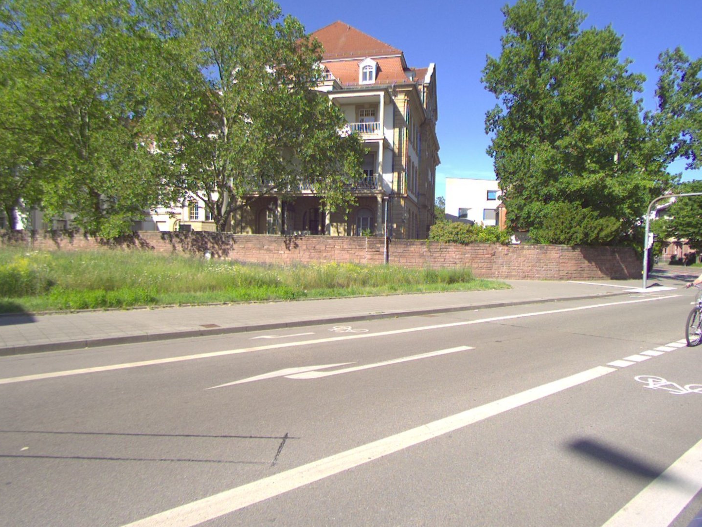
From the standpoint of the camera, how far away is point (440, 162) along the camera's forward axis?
78529 millimetres

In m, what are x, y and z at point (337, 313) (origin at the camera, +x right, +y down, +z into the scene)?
(-0.33, 1.18, 11.87)

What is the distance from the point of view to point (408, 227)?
46197 mm

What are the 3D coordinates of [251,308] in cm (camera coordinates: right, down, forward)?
(-249, 108, 1203)

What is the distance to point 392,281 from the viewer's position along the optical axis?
19.5m

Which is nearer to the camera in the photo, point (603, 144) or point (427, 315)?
point (427, 315)

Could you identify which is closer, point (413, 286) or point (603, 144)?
point (413, 286)

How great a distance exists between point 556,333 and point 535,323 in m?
1.79

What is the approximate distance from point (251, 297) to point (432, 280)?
10.1 m

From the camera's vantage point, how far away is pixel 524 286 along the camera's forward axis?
22915 millimetres

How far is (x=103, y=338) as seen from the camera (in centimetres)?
807

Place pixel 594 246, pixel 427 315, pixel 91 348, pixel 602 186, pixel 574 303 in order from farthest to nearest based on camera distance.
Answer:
pixel 594 246 > pixel 602 186 > pixel 574 303 > pixel 427 315 > pixel 91 348

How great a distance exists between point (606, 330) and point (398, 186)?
107 feet

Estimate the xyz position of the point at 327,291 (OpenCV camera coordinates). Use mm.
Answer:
(-760, 844, 15448)

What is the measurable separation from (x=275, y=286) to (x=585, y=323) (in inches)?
339

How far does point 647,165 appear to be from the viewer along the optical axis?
115 ft

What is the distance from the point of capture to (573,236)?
32624mm

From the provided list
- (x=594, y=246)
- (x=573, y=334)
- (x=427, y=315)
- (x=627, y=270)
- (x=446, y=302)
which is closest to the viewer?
(x=573, y=334)

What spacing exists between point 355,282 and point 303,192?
24.1 metres

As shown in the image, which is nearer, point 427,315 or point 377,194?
point 427,315

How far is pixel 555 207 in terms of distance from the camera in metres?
33.4

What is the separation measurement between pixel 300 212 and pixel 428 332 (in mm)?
35514

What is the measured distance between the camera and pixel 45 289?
11498 millimetres
